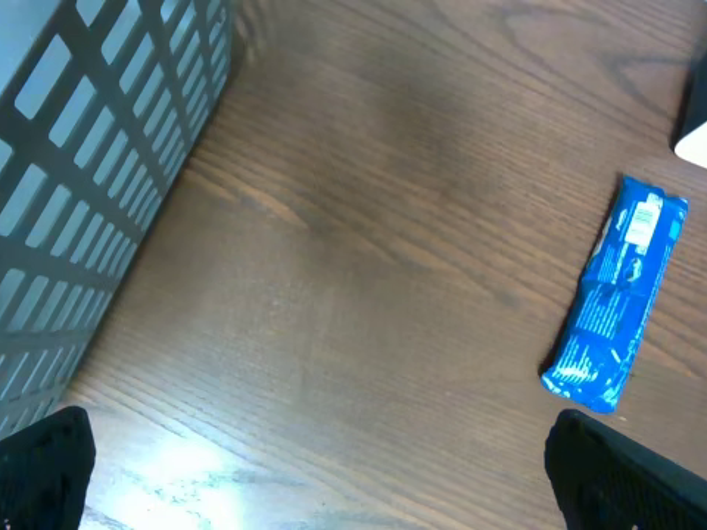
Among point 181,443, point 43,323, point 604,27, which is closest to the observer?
point 43,323

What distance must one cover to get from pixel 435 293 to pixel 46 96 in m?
0.307

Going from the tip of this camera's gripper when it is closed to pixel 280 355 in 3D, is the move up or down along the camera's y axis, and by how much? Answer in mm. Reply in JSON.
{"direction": "down", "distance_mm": 36}

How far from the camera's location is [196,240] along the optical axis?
368 millimetres

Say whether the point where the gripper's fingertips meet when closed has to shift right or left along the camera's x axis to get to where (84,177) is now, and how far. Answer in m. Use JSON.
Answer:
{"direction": "left", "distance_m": 0.103}

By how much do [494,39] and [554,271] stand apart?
0.215m

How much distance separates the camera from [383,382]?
0.374 meters

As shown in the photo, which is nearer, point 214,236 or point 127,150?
point 127,150

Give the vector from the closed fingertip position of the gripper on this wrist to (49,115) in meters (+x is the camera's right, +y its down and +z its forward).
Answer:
(-0.090, -0.082, 0.052)

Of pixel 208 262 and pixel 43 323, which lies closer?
pixel 43 323

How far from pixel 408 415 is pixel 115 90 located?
299 millimetres

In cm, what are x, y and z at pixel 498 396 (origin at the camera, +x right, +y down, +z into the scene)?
(11.4, 10.4, 38.6)

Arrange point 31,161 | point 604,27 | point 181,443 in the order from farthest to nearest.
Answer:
point 604,27, point 181,443, point 31,161

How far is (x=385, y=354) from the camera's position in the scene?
37.7cm

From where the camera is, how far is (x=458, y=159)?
0.414 meters

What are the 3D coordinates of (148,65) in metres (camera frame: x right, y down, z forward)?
(-0.090, -0.087, 0.202)

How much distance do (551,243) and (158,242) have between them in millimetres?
322

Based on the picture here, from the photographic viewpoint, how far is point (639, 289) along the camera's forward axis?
387 millimetres

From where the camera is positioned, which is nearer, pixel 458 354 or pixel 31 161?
pixel 31 161

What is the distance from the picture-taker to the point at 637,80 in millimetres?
456

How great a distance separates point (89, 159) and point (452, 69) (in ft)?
1.102

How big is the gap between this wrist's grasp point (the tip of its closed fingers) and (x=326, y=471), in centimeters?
28.8

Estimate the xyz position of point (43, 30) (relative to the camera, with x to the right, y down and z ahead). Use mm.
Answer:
(-87, -66, 126)

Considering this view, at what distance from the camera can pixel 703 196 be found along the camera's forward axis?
1.460 ft

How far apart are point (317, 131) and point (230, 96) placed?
78mm

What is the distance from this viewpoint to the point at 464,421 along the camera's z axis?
378 mm

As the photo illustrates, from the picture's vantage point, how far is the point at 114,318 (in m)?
0.348
